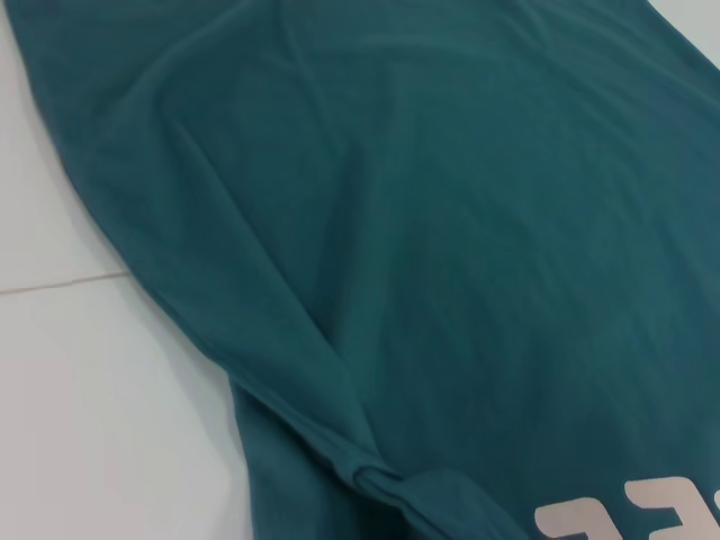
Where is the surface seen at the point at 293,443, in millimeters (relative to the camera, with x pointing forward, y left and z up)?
(253, 22, -62)

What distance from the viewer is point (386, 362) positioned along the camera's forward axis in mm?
286

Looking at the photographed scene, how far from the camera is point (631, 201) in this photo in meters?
0.397

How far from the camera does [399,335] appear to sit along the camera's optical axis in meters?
0.298

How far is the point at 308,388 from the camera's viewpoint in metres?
0.270

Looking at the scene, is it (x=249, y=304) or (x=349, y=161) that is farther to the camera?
(x=349, y=161)

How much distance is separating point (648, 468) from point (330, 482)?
0.416 feet

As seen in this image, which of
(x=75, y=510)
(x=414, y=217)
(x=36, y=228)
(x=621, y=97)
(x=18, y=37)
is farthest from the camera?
(x=621, y=97)

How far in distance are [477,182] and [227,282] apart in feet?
0.525

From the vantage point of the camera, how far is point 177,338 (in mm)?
280

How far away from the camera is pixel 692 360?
1.036 feet

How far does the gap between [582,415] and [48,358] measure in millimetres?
213

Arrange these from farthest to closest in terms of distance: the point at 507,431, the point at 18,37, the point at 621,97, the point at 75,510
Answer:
the point at 621,97, the point at 18,37, the point at 507,431, the point at 75,510

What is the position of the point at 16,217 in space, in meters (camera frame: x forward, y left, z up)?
(0.311, 0.151, 0.025)

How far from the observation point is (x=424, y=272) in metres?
0.328

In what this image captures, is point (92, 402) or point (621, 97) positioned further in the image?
point (621, 97)

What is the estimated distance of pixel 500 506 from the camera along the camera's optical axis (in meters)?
0.250

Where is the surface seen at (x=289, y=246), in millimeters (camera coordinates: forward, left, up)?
(325, 30, 13)

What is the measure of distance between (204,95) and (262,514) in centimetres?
25.4

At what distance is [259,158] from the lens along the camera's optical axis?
0.367m

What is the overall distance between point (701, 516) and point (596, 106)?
11.54 inches

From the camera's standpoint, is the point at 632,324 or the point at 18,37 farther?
the point at 18,37

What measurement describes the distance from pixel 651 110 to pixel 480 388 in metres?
0.290
